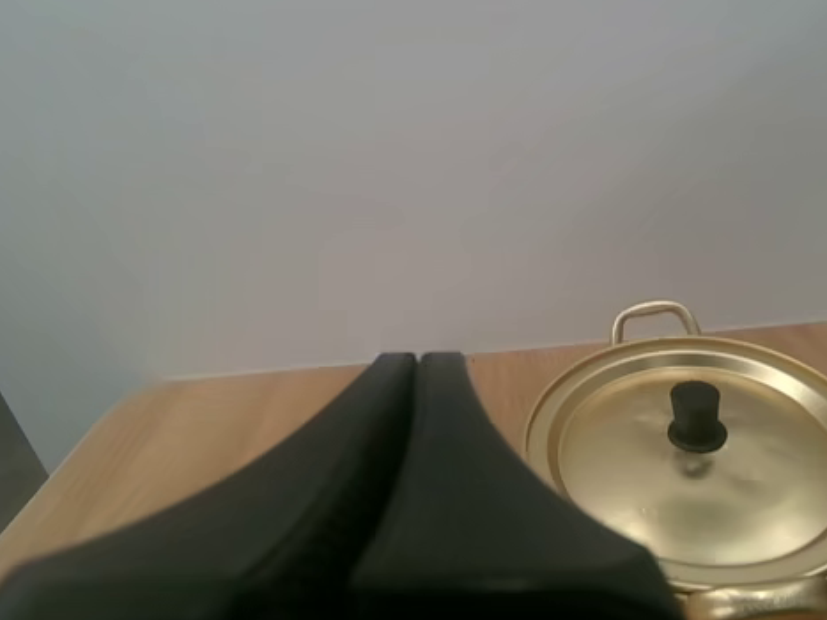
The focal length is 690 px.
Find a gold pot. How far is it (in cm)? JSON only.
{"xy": [714, 450], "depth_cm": 32.3}
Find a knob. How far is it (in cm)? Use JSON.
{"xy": [695, 401], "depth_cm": 32.1}
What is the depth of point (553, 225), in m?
0.514
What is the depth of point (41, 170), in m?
0.506
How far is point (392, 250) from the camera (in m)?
0.526
